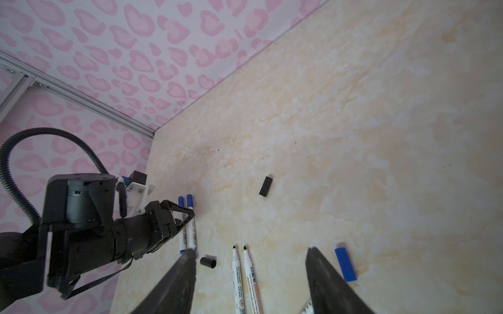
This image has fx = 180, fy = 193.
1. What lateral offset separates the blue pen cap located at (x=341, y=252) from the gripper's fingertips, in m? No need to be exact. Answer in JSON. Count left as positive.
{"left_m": -0.12}
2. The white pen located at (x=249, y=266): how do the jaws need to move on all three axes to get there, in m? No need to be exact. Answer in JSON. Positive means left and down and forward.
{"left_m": 0.00, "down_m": 0.19, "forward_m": 0.12}
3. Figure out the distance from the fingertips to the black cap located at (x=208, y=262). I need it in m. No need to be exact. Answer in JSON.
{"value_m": 0.29}
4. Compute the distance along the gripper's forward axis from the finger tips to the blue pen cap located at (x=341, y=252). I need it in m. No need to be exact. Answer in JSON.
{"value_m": 0.08}
